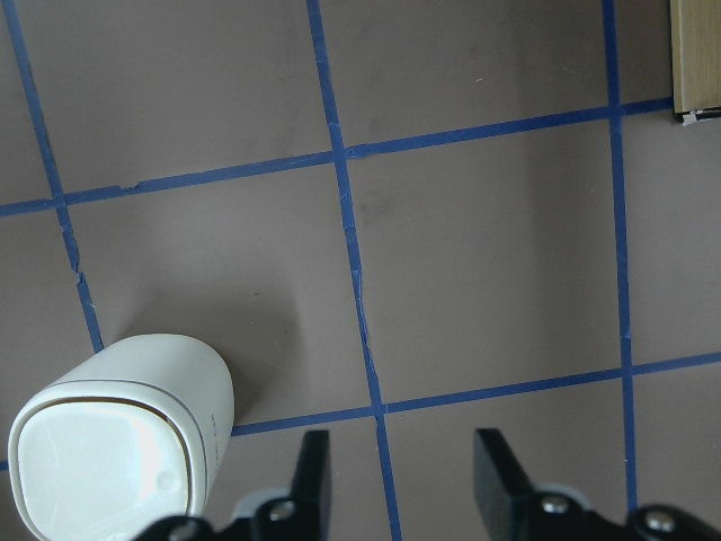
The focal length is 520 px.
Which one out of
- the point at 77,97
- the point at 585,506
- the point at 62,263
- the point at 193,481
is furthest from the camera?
the point at 62,263

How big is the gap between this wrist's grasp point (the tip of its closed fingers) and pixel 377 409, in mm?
344

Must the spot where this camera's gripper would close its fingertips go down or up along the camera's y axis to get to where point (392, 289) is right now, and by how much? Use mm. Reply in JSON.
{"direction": "up", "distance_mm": 40}

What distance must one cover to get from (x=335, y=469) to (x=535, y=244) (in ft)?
0.940

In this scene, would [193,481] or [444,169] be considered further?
[444,169]

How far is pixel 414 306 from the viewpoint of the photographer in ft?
1.556

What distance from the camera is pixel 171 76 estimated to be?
1.398ft

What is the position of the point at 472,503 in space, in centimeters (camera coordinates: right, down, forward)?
(10.5, 23.6, 51.9)

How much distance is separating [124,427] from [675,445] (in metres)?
0.498

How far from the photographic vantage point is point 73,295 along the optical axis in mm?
462

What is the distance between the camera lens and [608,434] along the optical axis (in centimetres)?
50.6

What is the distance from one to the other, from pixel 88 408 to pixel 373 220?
10.18 inches

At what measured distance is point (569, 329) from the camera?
48.3 centimetres

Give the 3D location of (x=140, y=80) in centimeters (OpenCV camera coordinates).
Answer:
(-18.6, -15.3, 42.6)

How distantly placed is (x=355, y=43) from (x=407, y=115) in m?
0.071

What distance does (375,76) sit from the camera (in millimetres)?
431

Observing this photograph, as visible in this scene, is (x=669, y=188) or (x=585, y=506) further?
(x=669, y=188)

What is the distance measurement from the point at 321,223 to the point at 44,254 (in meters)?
0.243

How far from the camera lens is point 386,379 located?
0.489 metres

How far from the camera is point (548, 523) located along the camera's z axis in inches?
4.16

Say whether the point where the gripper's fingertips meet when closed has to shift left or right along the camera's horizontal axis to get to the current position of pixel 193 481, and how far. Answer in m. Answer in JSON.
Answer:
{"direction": "left", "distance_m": 0.131}

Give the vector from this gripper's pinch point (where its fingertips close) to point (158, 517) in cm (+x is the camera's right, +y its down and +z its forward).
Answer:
(-15.6, 11.4, 20.1)

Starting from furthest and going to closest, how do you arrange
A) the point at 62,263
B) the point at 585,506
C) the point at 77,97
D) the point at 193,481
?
1. the point at 62,263
2. the point at 77,97
3. the point at 193,481
4. the point at 585,506

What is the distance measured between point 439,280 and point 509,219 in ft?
0.267

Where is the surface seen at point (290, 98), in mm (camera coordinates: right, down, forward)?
(-64, -140, 433)

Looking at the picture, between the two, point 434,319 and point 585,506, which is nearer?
point 585,506

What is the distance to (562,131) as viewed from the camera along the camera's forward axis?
444 millimetres
